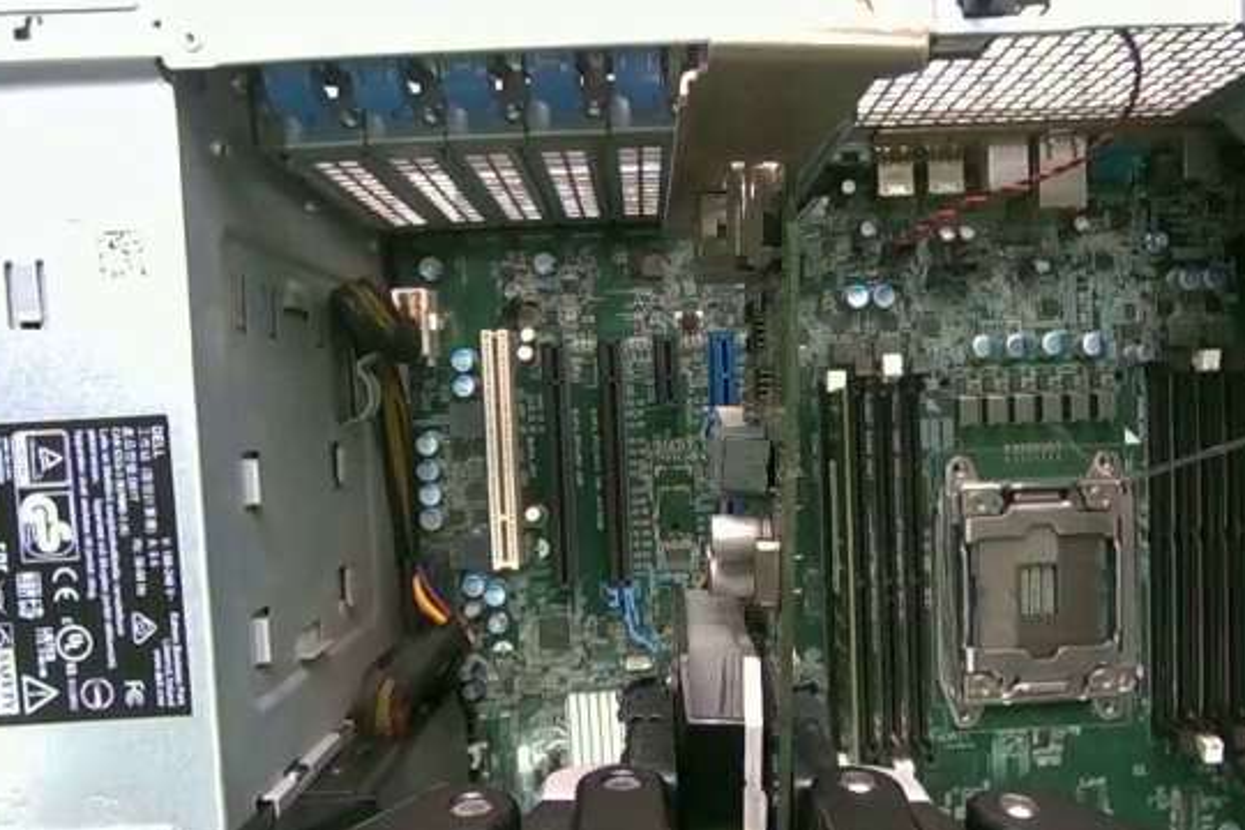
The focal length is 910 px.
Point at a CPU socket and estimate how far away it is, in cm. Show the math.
Position in the image: (1036, 556)
Endpoints: (1030, 481), (1041, 703)
Span in the image = √((1041 - 1030)² + (703 - 481)²) = 222 px
Real span ≈ 8.4 cm
Depth = focal length × real span / span in the image = 910 × 8.4 / 222 = 34.4 cm
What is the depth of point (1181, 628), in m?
0.34
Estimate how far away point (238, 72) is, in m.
0.22
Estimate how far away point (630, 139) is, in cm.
23.3
